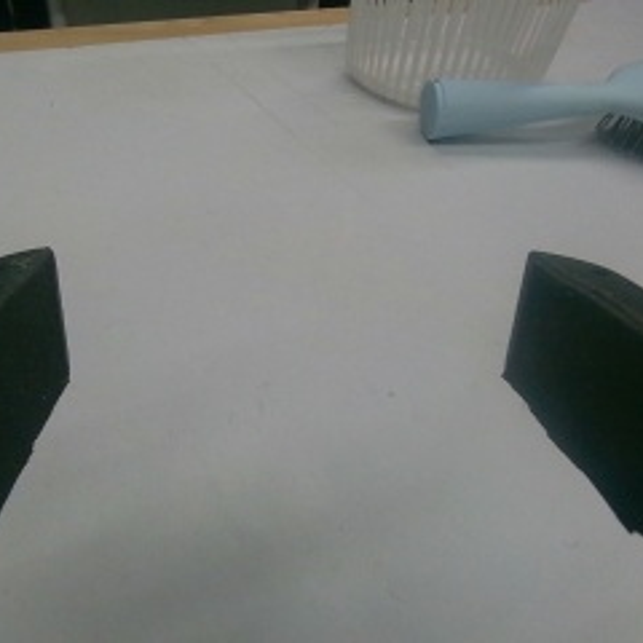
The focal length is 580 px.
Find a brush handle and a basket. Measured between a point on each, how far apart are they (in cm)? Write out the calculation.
Brush handle: pixel (467, 105), depth: about 29.9 cm
Basket: pixel (419, 41), depth: about 31.6 cm
Difference in the image plane: about 4.6 cm
Depth difference = 31.6 - 29.9 = 1.7 cm
Straight-line distance = sqrt(difference in the image plane^2 + depth difference^2) = sqrt(4.6^2 + 1.7^2) = 4.9 cm
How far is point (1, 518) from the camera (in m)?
0.143
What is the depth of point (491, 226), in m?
0.260
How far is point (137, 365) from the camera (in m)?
0.183
